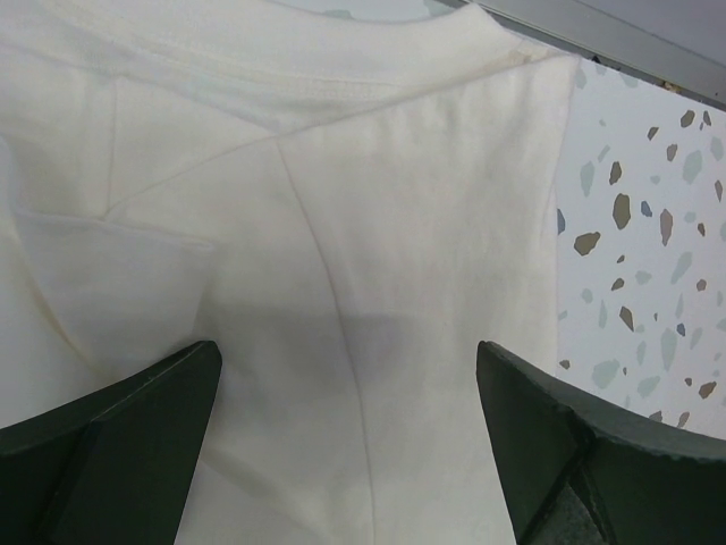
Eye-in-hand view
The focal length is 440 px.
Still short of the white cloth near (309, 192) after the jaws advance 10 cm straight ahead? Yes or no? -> no
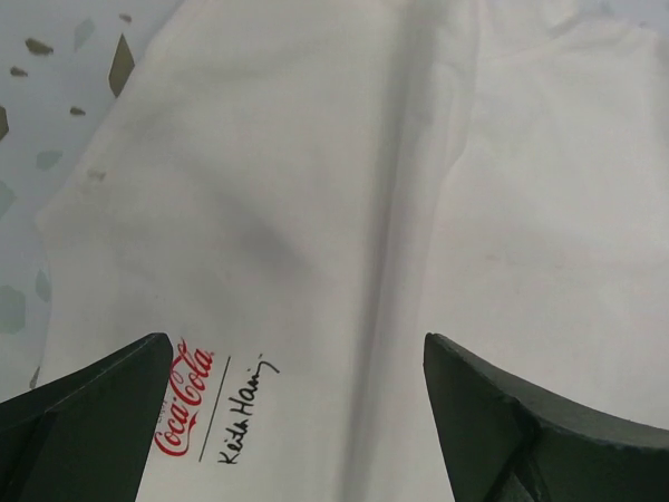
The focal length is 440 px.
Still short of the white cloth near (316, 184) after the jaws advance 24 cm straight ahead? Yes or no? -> no
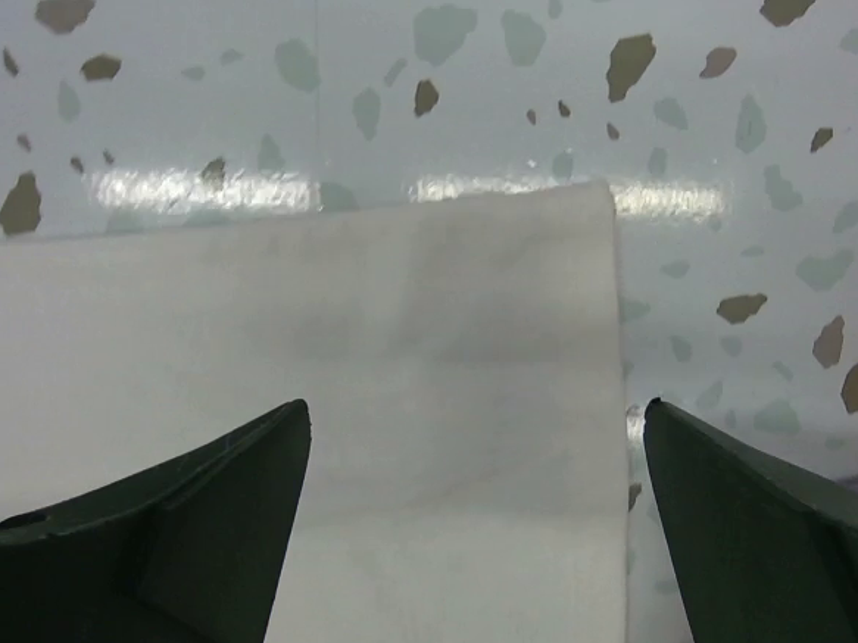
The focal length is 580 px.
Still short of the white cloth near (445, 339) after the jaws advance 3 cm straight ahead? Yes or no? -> yes
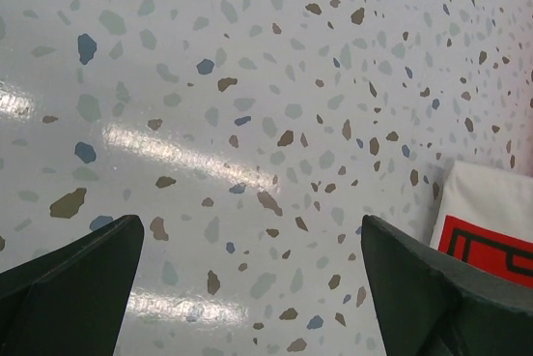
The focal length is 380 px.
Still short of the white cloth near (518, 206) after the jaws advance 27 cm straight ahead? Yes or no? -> no
